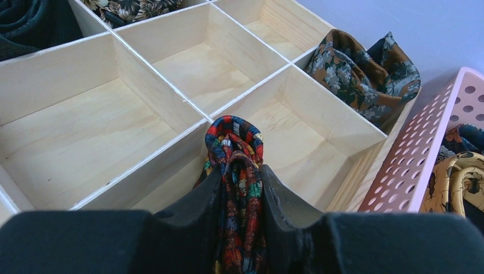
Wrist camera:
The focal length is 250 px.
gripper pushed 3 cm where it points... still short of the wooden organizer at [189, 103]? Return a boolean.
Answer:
true
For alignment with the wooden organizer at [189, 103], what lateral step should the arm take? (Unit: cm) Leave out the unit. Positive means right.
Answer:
-3.8
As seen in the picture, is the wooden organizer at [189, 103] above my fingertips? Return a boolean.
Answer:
true
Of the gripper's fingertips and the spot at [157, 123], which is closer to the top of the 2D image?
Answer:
the spot at [157, 123]
